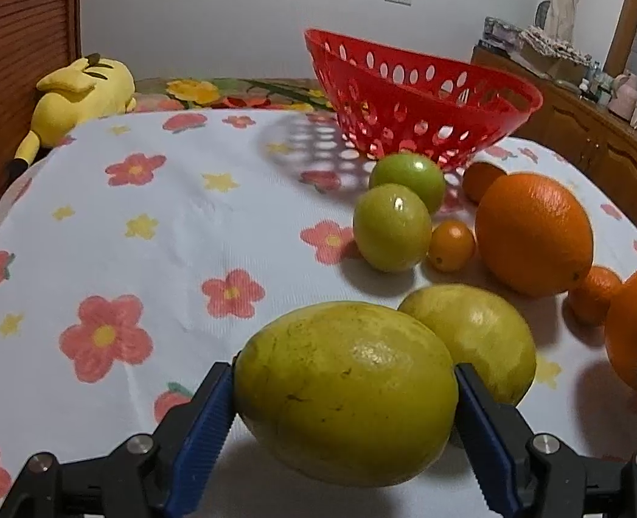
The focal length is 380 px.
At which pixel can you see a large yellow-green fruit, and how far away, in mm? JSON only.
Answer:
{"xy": [345, 414], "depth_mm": 84}

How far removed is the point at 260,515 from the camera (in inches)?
4.62

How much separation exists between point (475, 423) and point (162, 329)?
15.1cm

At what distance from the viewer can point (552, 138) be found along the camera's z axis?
1490 millimetres

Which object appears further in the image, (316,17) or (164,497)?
(316,17)

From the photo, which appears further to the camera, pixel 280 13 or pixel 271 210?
pixel 280 13

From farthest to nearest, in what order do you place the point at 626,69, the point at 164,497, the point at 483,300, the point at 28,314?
the point at 626,69 → the point at 28,314 → the point at 483,300 → the point at 164,497

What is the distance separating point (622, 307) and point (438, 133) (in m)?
0.20

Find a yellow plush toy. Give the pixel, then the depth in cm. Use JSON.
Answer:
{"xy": [81, 98], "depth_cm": 71.2}

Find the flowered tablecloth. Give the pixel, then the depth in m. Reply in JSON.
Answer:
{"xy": [135, 262], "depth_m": 0.208}

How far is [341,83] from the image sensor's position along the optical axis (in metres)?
0.28

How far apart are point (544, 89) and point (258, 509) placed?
2.02 m

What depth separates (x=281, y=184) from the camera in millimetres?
289

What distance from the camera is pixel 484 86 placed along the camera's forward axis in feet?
1.26

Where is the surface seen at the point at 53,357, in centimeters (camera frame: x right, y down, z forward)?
(-13.6, 4.8, 15.1)

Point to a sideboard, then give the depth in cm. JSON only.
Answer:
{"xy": [622, 153], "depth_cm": 109.3}

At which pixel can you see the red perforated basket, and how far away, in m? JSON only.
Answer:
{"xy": [428, 110], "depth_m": 0.256}

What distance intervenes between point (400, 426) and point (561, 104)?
1900 millimetres

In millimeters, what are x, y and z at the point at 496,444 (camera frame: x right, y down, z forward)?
(42, 44, 74)

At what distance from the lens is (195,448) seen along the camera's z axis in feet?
0.26

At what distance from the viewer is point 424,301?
0.15m

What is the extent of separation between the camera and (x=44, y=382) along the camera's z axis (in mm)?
140
